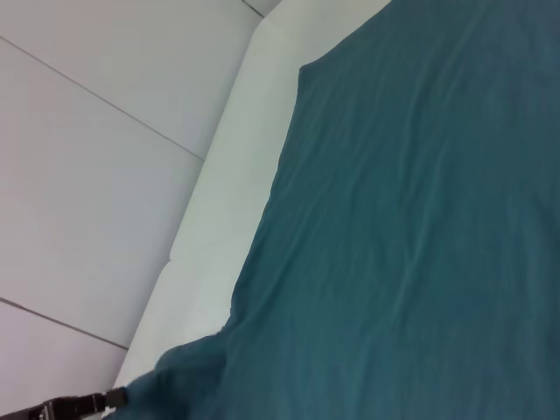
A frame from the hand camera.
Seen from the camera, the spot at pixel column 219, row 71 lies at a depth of 43.4 inches.
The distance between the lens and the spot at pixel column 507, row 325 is 13.0 inches.
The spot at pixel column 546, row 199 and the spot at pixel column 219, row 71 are 33.8 inches apart.
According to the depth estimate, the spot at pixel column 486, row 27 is 19.6 inches from the camera.
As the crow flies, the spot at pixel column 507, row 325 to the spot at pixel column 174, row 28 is 35.8 inches.
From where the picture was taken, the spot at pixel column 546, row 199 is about 13.9 inches away.
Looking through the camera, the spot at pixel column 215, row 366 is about 22.8 inches away.
